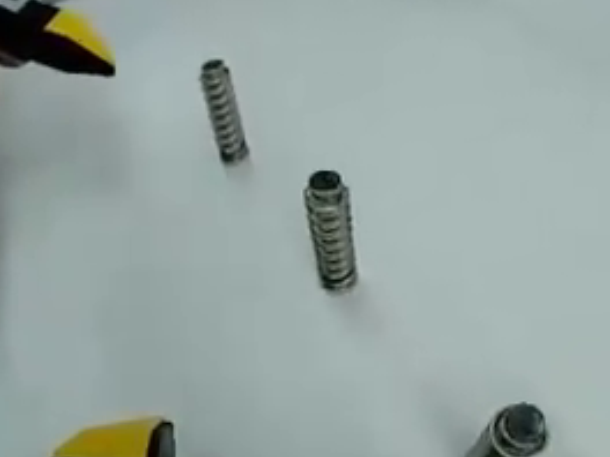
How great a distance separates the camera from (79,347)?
19.8cm

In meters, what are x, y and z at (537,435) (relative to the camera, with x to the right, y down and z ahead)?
(0.055, 0.052, 0.103)

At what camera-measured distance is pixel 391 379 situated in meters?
0.175

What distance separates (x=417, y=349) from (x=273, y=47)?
0.255 meters

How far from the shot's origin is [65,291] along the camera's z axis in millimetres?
219

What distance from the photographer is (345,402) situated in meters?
0.171

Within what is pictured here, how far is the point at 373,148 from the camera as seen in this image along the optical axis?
0.260 metres

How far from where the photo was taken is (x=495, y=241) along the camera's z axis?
210mm

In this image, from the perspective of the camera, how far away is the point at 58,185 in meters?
0.272

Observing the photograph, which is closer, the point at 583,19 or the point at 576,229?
the point at 576,229

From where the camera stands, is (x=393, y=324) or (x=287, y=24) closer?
(x=393, y=324)

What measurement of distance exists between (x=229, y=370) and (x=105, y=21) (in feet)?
1.288

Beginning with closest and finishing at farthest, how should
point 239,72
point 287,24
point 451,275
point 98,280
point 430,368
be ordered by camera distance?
point 430,368
point 451,275
point 98,280
point 239,72
point 287,24

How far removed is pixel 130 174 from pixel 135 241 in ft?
0.173

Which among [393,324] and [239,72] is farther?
[239,72]

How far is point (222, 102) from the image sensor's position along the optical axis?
238mm

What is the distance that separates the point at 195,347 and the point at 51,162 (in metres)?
0.178

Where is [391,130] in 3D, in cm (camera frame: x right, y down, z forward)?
(4.8, -5.6, 26.9)

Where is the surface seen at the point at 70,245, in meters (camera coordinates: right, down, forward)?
(-0.125, 0.009, 0.238)

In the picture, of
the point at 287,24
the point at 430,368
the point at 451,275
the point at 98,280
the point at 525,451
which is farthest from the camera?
the point at 287,24

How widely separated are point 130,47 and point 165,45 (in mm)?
34

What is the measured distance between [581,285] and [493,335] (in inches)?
1.95

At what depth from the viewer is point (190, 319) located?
20.2cm
